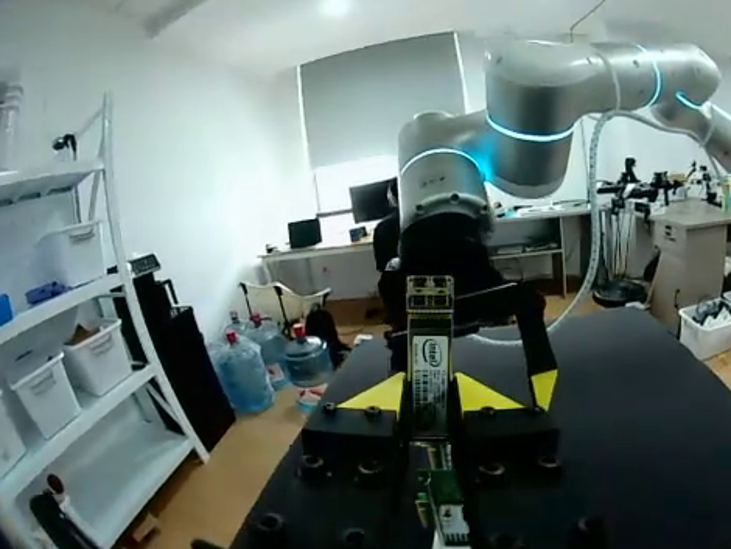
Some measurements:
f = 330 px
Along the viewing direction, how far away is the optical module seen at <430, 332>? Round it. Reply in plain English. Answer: The camera is 11cm from the optical module seen at <430, 332>.
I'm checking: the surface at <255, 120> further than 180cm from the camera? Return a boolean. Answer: True
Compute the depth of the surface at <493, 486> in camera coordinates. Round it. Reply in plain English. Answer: 6cm.
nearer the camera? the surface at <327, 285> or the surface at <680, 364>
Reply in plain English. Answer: That would be the surface at <680, 364>.
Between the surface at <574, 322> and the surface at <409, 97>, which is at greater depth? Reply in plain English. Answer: The surface at <409, 97>.
